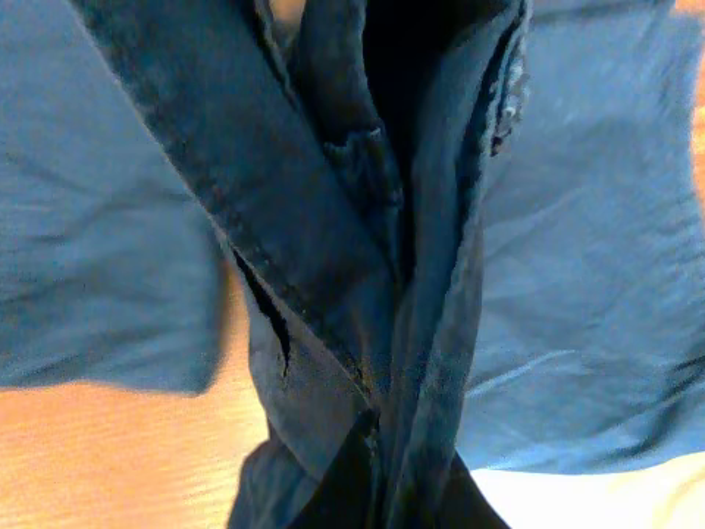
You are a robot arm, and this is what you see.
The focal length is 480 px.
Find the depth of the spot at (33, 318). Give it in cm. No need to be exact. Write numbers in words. twenty-eight centimetres
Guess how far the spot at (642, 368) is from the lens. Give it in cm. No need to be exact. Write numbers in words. twenty-eight centimetres
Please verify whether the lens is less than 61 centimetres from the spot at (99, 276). yes
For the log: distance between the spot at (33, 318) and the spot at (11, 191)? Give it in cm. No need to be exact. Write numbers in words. seven centimetres
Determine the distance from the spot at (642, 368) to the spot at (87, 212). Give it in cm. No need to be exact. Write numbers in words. thirty-four centimetres
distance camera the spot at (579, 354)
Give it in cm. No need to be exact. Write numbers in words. twenty-eight centimetres
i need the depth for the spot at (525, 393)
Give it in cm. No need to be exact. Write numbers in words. twenty-eight centimetres
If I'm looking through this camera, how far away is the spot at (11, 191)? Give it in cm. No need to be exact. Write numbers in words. twenty-nine centimetres
